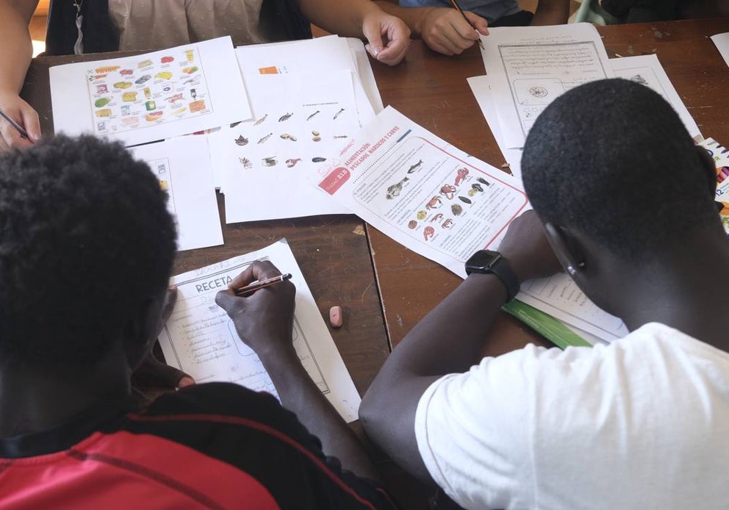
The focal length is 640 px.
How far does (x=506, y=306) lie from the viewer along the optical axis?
2.97 feet

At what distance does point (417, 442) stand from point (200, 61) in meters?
0.84

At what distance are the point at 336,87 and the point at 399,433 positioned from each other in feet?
2.24

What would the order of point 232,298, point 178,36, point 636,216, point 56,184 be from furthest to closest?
1. point 178,36
2. point 232,298
3. point 636,216
4. point 56,184

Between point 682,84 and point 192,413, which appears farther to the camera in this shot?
point 682,84

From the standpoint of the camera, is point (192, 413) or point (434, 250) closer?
point (192, 413)

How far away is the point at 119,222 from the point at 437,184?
599 millimetres

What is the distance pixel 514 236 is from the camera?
0.95m

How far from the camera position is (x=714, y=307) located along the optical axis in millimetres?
645

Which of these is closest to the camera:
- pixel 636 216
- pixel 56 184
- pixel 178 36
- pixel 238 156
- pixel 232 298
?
pixel 56 184

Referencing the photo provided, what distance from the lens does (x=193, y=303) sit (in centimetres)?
89

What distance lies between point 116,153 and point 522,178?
44cm

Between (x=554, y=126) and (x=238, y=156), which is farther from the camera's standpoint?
(x=238, y=156)

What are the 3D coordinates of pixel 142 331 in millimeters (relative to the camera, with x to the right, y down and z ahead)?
(-218, 75, 616)

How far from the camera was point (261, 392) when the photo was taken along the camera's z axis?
26.7 inches

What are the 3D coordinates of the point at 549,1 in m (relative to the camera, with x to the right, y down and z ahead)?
(0.47, -0.64, 1.65)

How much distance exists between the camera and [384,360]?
85cm

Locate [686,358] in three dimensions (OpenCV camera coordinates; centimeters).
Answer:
(30, 10, 59)

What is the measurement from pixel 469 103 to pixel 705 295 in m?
0.63

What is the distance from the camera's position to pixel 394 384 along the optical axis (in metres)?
0.79

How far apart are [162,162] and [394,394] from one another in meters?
0.56

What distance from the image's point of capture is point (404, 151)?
3.57ft

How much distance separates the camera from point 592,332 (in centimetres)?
87
